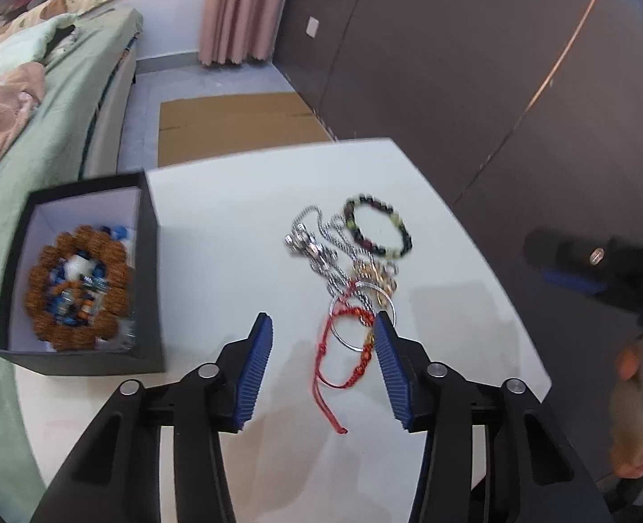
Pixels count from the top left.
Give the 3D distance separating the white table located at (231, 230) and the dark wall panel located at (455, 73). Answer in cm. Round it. Roughly 68 centimetres.
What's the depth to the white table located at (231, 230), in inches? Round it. Roughly 8 inches.
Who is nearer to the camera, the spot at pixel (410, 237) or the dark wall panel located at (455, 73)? The spot at pixel (410, 237).
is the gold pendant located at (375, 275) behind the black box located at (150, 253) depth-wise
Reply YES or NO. YES.
